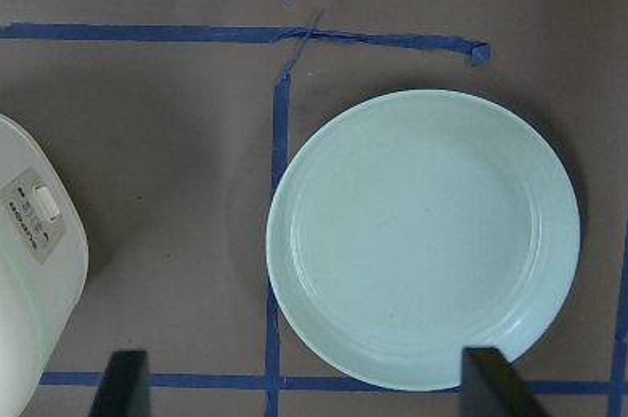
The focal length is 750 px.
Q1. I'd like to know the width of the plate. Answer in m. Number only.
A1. 0.199

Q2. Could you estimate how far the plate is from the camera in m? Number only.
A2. 0.491

